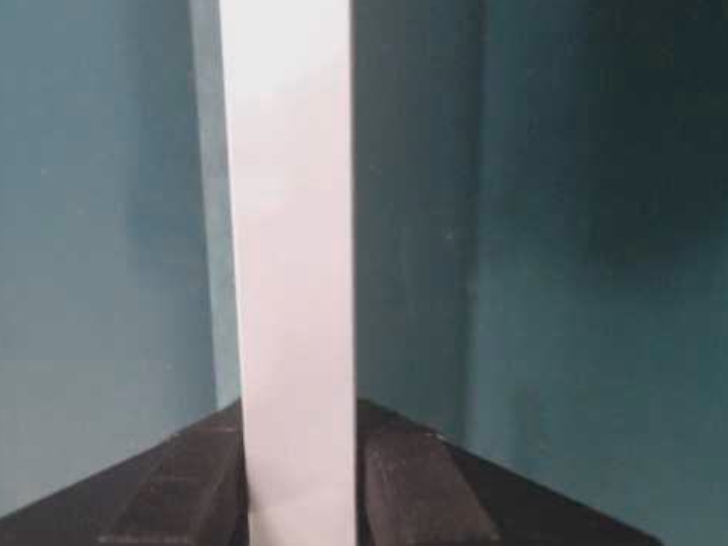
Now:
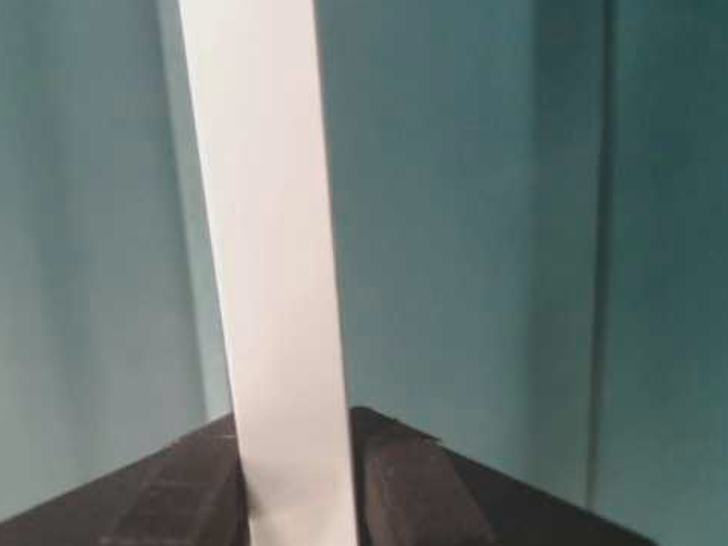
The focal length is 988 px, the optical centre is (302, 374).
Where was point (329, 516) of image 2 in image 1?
moved
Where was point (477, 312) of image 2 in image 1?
out of view
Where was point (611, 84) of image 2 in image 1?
out of view
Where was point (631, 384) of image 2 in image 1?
out of view
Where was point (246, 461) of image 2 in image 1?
moved
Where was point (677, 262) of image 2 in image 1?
out of view
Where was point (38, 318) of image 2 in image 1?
out of view
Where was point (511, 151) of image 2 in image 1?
out of view
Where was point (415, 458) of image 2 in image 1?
on the gripper
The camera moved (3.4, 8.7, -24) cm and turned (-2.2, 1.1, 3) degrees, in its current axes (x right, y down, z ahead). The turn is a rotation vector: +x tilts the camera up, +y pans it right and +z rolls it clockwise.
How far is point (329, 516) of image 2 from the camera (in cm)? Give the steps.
Same point in image 1: it moved, so can't triangulate
Depth by eye ≈ 13.2 cm
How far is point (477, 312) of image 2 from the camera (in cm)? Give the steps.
Same point in image 1: out of view, so can't triangulate
Depth by eye ≈ 46.8 cm
